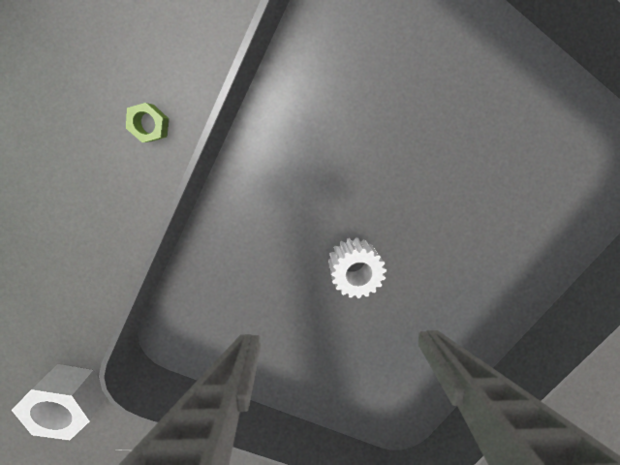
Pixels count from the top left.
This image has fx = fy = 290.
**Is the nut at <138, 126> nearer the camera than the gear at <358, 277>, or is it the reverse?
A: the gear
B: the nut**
B

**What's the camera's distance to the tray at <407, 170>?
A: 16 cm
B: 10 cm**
A

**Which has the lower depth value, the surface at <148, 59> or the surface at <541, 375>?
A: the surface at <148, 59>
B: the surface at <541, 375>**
A

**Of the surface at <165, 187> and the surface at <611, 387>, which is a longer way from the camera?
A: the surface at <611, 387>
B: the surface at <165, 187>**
A

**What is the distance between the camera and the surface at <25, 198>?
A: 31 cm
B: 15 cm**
B

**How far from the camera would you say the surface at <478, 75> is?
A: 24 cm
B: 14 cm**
B

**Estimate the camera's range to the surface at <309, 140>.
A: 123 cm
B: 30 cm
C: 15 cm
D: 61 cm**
C

